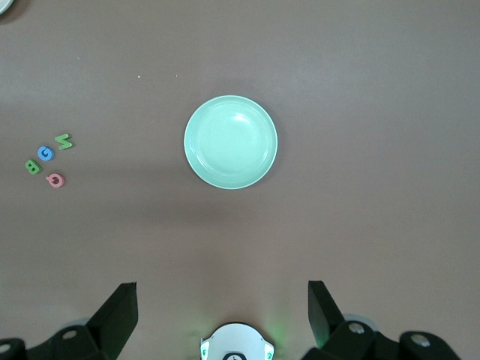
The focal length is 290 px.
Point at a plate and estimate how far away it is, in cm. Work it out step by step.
Pixel: (230, 140)
Endpoints: (184, 142), (277, 142)
Apparent size = 277 − 184 = 93 px
Real size ≈ 19.7 cm
Depth = focal length × real size / apparent size = 290 × 19.7 / 93 = 61.4 cm
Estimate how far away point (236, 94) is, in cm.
61.6
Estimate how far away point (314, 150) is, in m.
0.64
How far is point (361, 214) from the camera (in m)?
0.66
